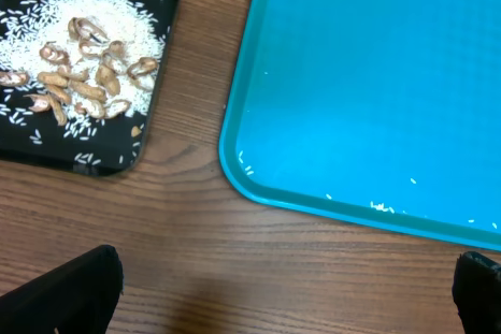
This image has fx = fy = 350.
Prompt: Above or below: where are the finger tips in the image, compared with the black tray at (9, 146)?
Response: The finger tips appear below the black tray at (9, 146) in the image.

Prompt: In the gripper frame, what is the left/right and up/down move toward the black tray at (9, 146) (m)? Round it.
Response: You'd move 0.22 meters to the left and 0.05 meters down.

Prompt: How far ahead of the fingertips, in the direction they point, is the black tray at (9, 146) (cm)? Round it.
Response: 17 centimeters from the fingertips.

